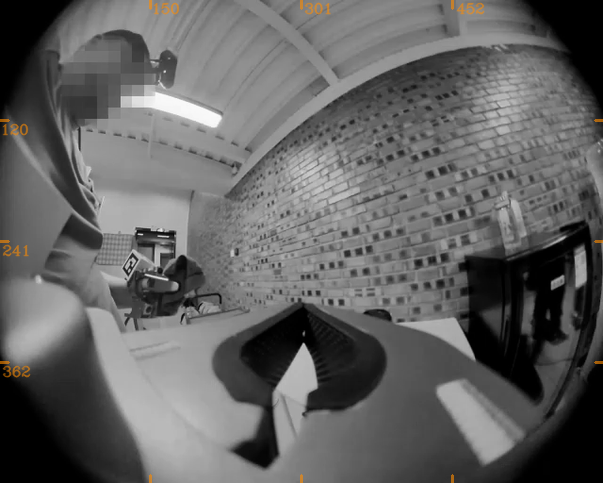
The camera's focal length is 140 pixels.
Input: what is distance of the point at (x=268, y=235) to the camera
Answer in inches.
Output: 54.5 inches
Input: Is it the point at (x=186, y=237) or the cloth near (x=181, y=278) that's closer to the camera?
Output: the cloth near (x=181, y=278)
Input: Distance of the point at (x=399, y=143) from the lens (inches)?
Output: 25.8 inches
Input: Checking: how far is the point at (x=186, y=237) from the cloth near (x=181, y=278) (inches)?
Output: 211.9 inches
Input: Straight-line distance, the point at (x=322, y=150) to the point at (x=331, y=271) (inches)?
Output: 35.9 inches
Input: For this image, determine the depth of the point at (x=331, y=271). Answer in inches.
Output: 35.9 inches
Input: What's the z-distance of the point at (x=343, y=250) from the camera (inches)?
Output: 34.1 inches
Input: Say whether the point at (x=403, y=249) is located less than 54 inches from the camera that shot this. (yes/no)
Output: yes
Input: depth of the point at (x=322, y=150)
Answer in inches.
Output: 40.2 inches
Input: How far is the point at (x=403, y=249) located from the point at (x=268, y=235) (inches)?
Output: 45.0 inches
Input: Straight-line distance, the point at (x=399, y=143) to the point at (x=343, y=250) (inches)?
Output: 29.0 inches
